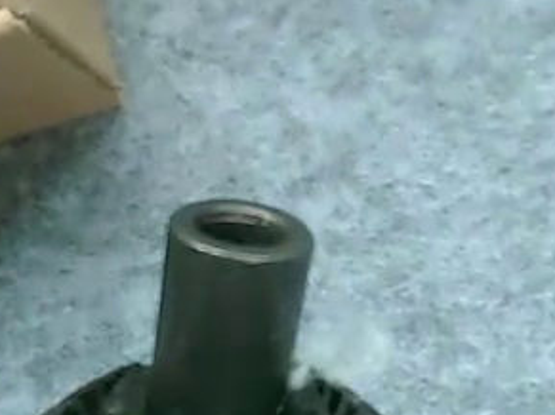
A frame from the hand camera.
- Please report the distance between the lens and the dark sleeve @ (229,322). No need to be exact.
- 10 centimeters.
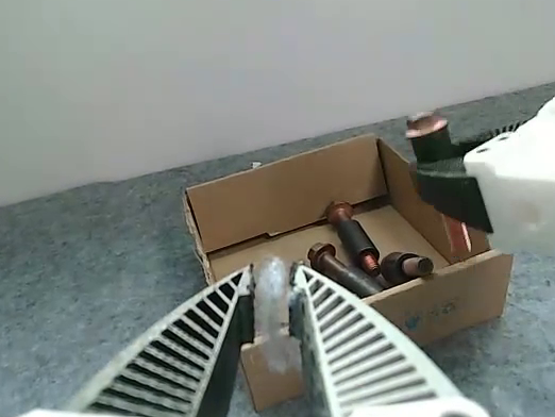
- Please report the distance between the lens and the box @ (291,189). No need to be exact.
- 36 centimeters.
